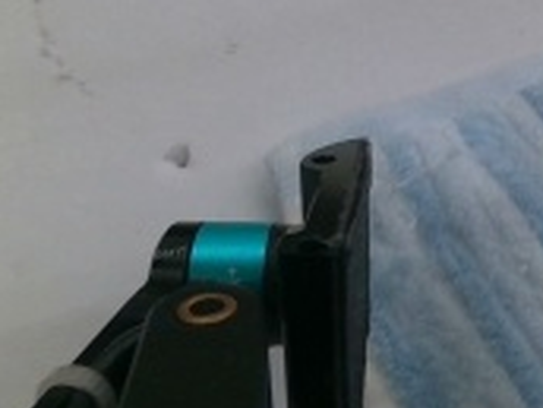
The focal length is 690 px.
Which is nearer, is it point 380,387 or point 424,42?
point 380,387

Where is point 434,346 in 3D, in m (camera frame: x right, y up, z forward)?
(0.031, -0.027, 0.130)

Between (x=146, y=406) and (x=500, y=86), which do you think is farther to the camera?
(x=500, y=86)

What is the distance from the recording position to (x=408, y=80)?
0.536 ft

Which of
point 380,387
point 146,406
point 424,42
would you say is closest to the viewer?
point 146,406

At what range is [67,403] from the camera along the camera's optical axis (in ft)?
0.226

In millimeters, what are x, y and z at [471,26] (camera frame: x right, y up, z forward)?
(52, 46, 172)

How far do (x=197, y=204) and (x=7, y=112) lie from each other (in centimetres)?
4.9

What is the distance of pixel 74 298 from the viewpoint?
13.9 cm

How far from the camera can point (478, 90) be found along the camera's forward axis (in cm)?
16.1

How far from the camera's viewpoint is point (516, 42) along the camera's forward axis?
168 millimetres

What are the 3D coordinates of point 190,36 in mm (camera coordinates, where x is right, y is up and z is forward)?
(-19, 41, 172)

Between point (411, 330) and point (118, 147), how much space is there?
74mm

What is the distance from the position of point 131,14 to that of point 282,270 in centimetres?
12.0

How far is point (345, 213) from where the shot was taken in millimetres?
81

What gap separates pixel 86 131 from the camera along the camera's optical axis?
159 millimetres

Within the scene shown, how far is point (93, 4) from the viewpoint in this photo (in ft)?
0.587

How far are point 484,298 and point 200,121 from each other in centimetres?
7.4

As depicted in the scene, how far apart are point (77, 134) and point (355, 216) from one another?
94 mm

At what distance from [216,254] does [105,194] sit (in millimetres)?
72

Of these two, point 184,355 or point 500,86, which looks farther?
point 500,86

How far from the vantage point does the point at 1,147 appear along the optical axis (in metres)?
0.158

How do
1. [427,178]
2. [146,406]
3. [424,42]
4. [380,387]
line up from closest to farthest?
[146,406], [380,387], [427,178], [424,42]
